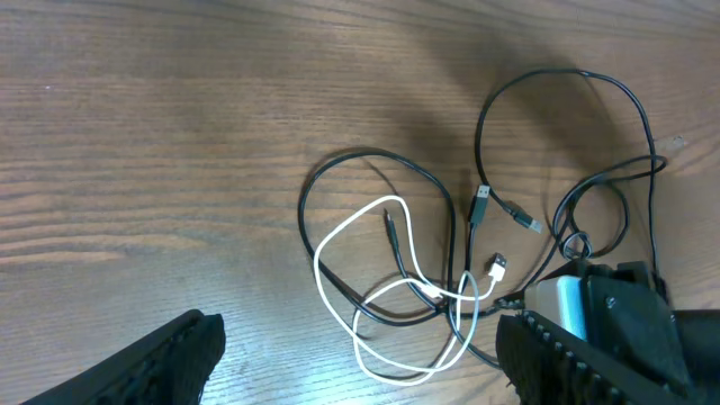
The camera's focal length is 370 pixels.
If I'm looking through this camera, how far away is the spot at pixel column 485, row 302, in centimetres?
39.0
Find which of the spot at pixel column 281, row 37 and the spot at pixel column 82, row 156 lies farther from the camera.
spot at pixel column 281, row 37
How far off is the spot at pixel column 120, row 314 from whoever took this picture, in centimetres?
28.2
